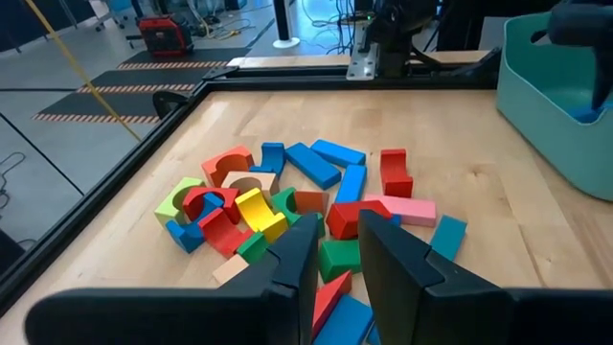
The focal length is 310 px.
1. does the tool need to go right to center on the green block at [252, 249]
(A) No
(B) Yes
(A) No
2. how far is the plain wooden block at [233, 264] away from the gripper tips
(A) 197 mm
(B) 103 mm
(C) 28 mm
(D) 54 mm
(A) 197 mm
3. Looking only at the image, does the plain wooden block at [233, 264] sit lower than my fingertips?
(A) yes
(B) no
(A) yes
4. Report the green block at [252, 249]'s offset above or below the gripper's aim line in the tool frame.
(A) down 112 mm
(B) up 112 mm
(A) down 112 mm
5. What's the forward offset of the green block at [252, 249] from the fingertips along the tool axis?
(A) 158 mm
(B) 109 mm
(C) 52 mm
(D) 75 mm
(A) 158 mm
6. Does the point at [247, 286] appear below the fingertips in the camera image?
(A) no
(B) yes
(B) yes
